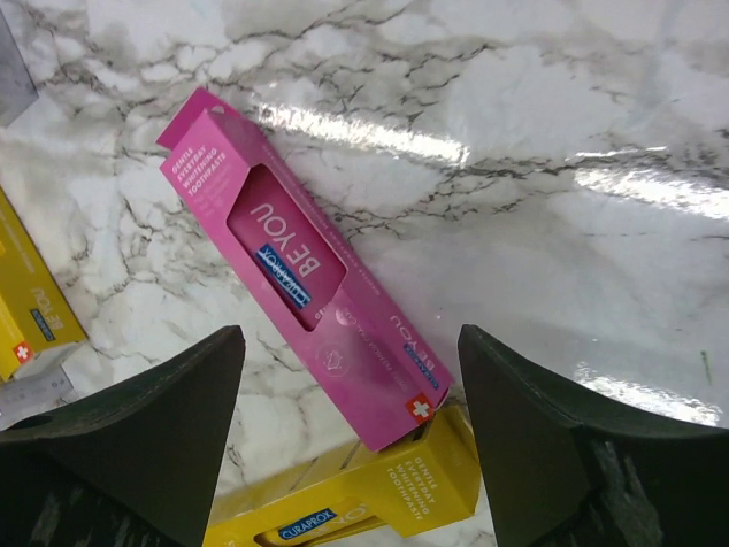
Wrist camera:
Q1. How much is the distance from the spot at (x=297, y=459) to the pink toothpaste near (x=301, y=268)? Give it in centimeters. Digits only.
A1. 11.2

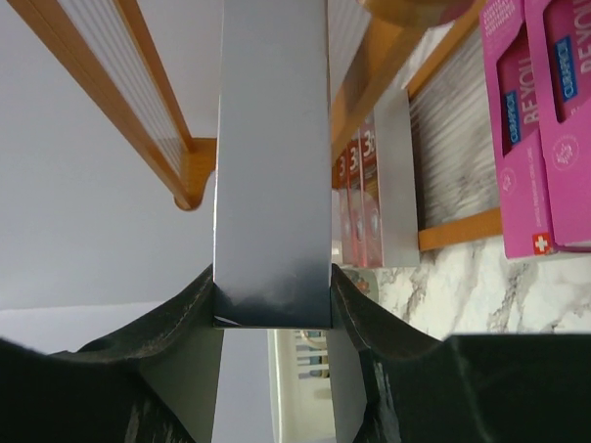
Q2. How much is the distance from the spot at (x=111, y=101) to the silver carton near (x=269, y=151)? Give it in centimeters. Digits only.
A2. 15.7

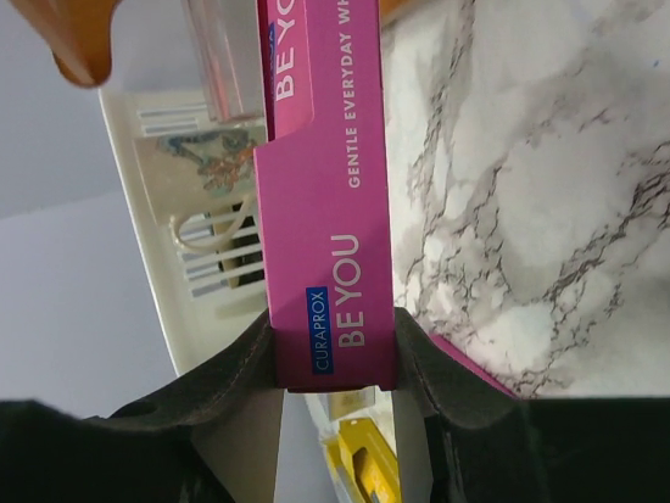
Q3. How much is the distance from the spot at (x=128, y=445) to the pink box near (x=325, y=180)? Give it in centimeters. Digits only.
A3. 7.9

